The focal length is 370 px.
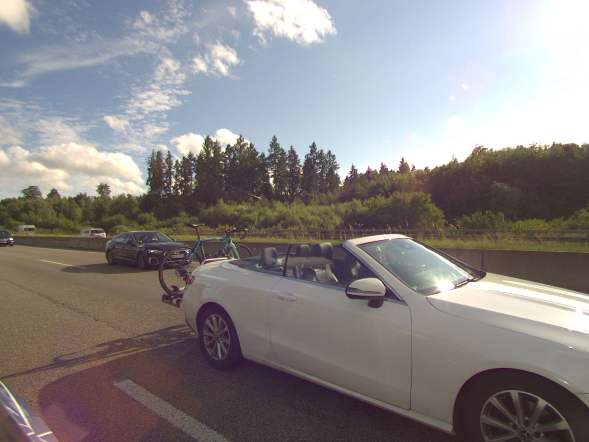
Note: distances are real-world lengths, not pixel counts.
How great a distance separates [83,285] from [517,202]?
284 ft

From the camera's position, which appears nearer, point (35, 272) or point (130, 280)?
point (130, 280)

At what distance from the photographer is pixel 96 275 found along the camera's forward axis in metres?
12.4

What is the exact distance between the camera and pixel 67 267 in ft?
49.4

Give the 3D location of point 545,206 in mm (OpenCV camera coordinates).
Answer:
(54461, -3159, 77514)

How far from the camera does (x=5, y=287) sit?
33.5ft

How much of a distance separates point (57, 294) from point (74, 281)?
80.8 inches

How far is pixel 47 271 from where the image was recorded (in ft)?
46.3

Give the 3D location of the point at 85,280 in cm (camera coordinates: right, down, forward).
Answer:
(-614, 170, 1104)

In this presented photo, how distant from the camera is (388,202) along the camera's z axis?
37.7 m

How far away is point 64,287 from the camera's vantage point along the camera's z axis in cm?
981

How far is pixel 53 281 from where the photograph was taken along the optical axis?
11.3 meters

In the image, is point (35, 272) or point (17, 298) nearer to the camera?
point (17, 298)

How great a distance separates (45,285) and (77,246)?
20994 millimetres

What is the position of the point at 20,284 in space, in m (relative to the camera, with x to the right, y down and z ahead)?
(-7.76, 1.75, 10.71)

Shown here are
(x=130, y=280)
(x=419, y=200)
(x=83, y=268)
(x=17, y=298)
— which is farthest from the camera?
(x=419, y=200)

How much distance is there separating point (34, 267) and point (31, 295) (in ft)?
26.4

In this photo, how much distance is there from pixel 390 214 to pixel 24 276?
30.4m

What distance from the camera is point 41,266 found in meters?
16.0

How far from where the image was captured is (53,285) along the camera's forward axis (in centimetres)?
1033

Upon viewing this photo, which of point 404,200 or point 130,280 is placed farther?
point 404,200

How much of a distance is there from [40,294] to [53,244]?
28.9m

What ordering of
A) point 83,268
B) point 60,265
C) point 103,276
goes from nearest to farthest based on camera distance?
point 103,276, point 83,268, point 60,265
